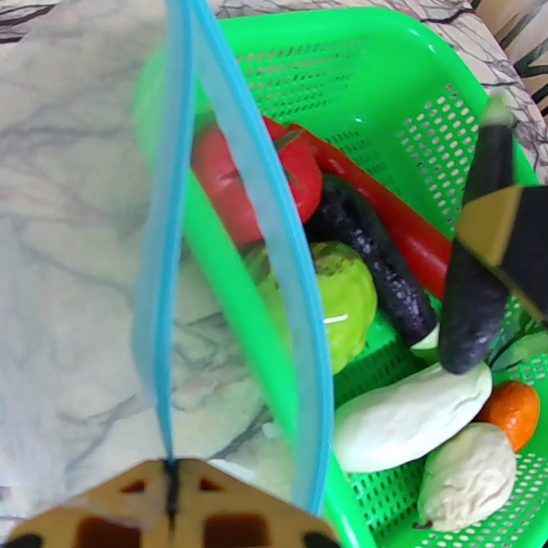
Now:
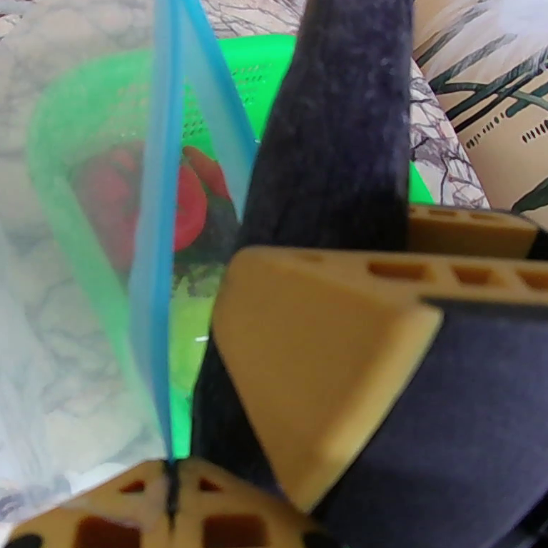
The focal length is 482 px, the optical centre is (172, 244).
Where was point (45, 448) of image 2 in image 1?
[146, 444]
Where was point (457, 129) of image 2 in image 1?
[544, 113]
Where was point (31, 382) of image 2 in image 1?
[133, 372]
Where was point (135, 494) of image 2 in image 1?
on the gripper
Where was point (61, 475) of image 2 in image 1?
hidden
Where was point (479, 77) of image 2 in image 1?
out of view
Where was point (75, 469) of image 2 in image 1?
hidden
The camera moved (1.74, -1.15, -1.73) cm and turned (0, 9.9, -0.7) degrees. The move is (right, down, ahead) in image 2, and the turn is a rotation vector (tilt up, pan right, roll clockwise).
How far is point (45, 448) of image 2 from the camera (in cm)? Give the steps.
Match in image 1: (146, 444)
Lens distortion: too large to triangulate
Depth by eye ≈ 25.6 cm
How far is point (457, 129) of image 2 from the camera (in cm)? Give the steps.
Match in image 1: (544, 113)
Lens distortion: too large to triangulate
Depth by eye ≈ 63.0 cm
